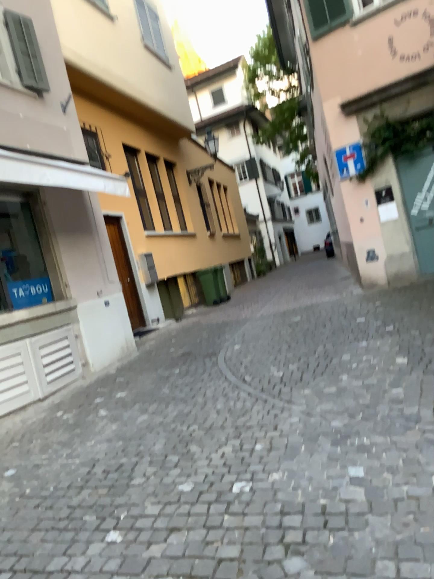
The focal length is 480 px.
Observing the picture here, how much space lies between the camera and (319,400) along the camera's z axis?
382 cm

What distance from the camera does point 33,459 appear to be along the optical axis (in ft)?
12.1

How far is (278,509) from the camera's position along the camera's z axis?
2432 mm

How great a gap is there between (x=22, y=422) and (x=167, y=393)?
58.1 inches

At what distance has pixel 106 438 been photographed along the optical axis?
3.83 metres

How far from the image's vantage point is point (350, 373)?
165 inches

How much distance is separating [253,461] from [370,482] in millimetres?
758

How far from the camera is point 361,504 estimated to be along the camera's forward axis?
2.35 meters

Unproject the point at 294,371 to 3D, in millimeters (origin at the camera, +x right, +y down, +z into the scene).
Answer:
(750, 844, 4605)

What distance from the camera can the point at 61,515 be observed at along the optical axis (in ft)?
9.12

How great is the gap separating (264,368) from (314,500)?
2341mm

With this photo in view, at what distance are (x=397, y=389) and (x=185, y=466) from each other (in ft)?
5.48

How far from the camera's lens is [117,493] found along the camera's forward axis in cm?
293

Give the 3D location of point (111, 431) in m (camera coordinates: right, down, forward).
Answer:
(-0.87, 1.23, 3.97)

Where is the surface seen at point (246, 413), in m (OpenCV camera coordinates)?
(0.25, 1.06, 3.87)

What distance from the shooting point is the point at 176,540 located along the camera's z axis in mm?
2271
